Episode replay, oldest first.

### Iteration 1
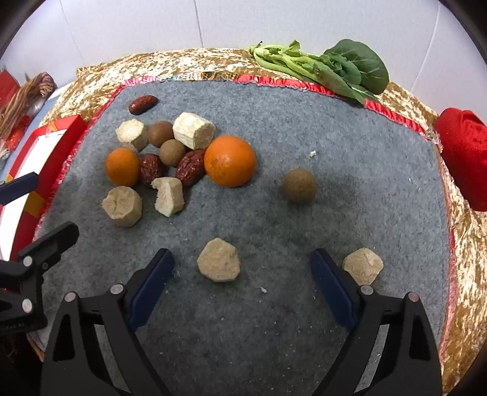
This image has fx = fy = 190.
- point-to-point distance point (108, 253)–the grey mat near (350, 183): 17 centimetres
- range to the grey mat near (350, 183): 11 centimetres
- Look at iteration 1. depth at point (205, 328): 8 centimetres
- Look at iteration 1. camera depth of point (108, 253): 10 centimetres

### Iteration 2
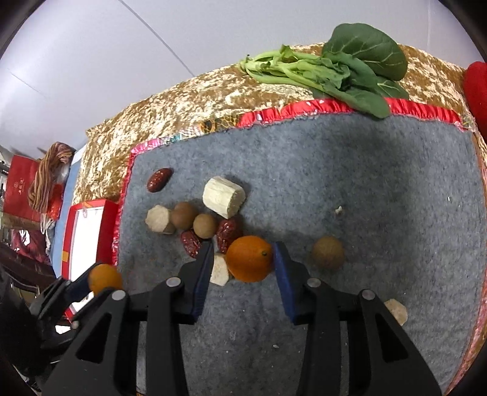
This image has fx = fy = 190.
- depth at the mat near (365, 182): 10 centimetres
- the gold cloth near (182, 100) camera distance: 21 centimetres
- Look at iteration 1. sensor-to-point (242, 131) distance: 13 centimetres
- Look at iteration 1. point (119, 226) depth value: 11 centimetres
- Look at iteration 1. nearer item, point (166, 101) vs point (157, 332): Point (157, 332)
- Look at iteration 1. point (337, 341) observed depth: 7 centimetres
